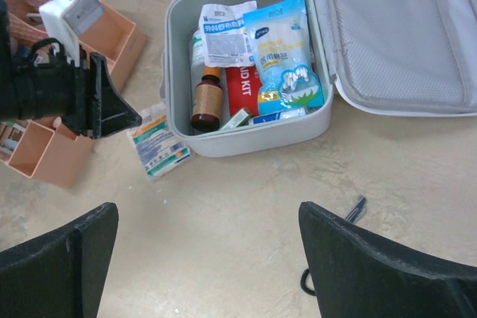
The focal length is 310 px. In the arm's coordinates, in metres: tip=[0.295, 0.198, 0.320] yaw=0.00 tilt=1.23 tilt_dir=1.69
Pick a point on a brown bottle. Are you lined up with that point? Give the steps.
Brown bottle: pixel (208, 90)
Going straight down, the gripper lands at: (280, 251)
Error right in the image: about -0.085 m
Error up in the image: about 0.235 m
Image right, in the arm's axes = (cos(yaw), sin(yaw)) = (cos(0.00), sin(0.00)) = (1.000, 0.000)
Image up, in the arm's axes = (-sin(yaw), cos(yaw)) = (0.000, 1.000)
Move = error right * image right + error up * image up = -0.085 * (1.000, 0.000) + 0.235 * (0.000, 1.000) = (-0.085, 0.235) m
New position = tip + move = (0.295, 0.198) + (-0.085, 0.235) = (0.210, 0.433) m
Distance to move = sqrt((-0.085)^2 + 0.235^2) = 0.250 m
Lined up (within 0.02 m)? 0.250 >= 0.02, so no
